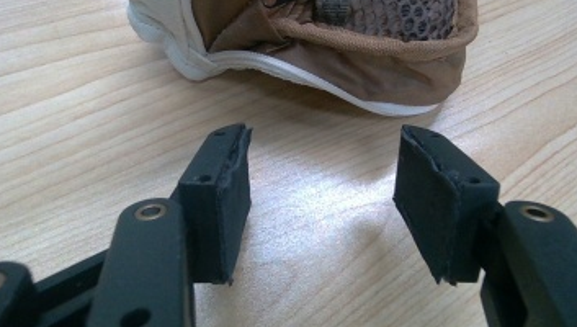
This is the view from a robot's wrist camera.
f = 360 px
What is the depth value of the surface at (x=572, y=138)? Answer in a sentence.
The surface at (x=572, y=138) lies at roughly 5.7 inches from the camera.
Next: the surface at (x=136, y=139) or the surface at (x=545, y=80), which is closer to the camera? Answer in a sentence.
Depth-wise, of the surface at (x=136, y=139) and the surface at (x=545, y=80), the nearer is the surface at (x=136, y=139).
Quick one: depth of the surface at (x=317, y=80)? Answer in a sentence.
The distance between the lens and the surface at (x=317, y=80) is 4.4 inches.
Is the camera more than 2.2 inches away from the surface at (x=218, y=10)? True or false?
True.
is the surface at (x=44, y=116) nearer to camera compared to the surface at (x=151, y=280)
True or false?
False.
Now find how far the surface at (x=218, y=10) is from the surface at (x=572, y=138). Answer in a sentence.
In the real scene, the surface at (x=572, y=138) and the surface at (x=218, y=10) are separated by 5.9 inches, point to point.
